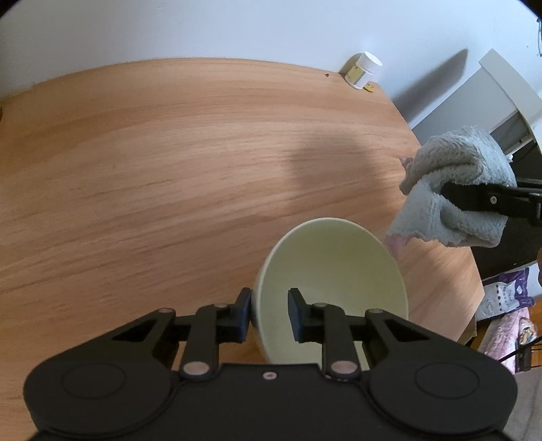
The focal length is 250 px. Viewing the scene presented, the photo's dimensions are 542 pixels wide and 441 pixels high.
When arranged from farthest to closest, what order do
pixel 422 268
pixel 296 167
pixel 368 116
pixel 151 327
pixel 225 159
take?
pixel 368 116, pixel 422 268, pixel 296 167, pixel 225 159, pixel 151 327

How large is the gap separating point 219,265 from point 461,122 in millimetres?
566

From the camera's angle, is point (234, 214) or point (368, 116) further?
point (368, 116)

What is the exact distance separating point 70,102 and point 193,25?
162 mm

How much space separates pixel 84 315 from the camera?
0.13 metres

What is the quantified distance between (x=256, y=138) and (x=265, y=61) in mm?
166

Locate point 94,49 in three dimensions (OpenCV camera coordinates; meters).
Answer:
(-0.196, -0.200, 0.176)

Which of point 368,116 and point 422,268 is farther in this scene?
point 368,116

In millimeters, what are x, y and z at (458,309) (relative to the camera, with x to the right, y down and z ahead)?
(278, 117, 289)

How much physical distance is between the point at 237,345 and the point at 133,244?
10.4 cm

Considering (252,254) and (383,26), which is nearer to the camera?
(252,254)

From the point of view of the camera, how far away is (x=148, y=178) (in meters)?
0.19

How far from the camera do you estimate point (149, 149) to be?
0.20 metres

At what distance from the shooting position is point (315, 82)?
1.108ft

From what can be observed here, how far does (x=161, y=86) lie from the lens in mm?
225

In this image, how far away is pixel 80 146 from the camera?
6.68 inches

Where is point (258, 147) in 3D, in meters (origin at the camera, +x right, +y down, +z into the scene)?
(-0.012, -0.081, 0.243)

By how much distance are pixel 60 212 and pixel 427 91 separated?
745mm

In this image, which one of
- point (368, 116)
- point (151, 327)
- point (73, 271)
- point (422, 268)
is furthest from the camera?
point (368, 116)

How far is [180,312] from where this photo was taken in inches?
6.38

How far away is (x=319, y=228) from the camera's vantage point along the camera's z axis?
0.15 metres

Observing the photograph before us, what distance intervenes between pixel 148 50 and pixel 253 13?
0.437ft

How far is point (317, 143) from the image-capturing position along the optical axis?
0.28 m
